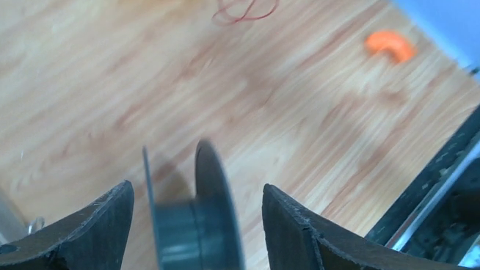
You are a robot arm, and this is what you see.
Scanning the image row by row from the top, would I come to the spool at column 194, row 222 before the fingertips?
No

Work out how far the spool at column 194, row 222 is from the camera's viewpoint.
Roughly 30.0cm

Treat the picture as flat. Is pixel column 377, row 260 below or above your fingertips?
Below

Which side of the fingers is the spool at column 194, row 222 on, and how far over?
Left 0.3cm

